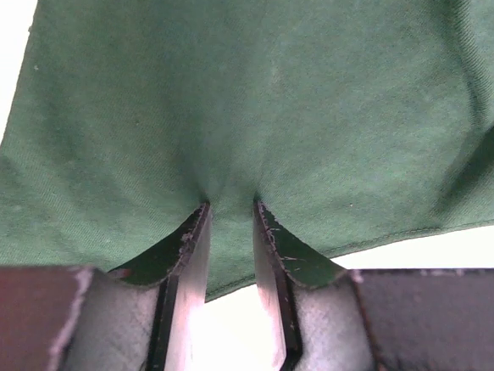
Operator: What's the straight-line gap from fingertip to the green sleeve at (239, 91)?
Robot: ~5.5 cm.
